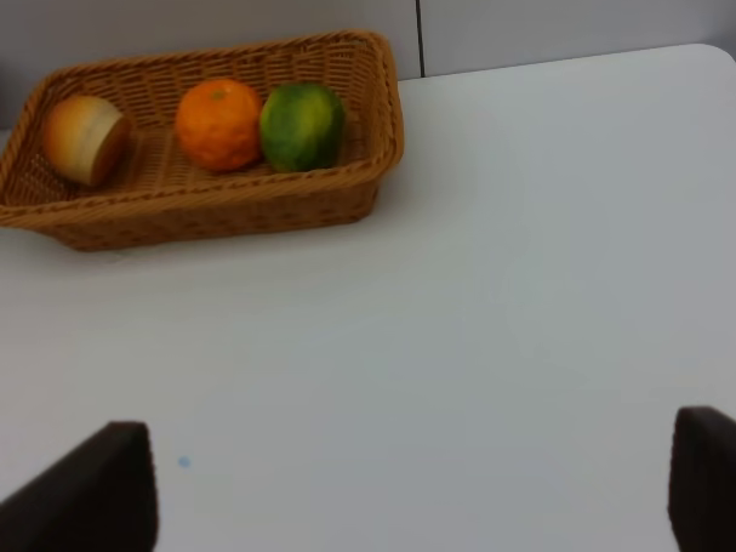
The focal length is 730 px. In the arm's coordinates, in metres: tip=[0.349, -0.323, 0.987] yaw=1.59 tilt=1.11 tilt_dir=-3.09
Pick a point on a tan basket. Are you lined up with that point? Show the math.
Tan basket: pixel (205, 206)
Going straight down, the gripper lands: below the image
Gap right in the image ≈ -0.145 m
Gap up in the image ≈ 0.309 m
Image right, in the arm's axes = (cos(yaw), sin(yaw)) = (cos(1.59), sin(1.59)) = (-0.019, 1.000)
Image up, in the arm's axes = (-sin(yaw), cos(yaw)) = (-1.000, -0.019)
Move = gap right × image right + gap up × image up = -0.145 × (-0.019, 1.000) + 0.309 × (-1.000, -0.019) = (-0.306, -0.151) m
Goal = tip + move = (0.349, -0.323) + (-0.306, -0.151) = (0.043, -0.474) m
Distance to move = √((-0.306)² + (-0.151)²) = 0.341 m
Lined up (within 0.02 m)? 0.341 ≥ 0.02, so no
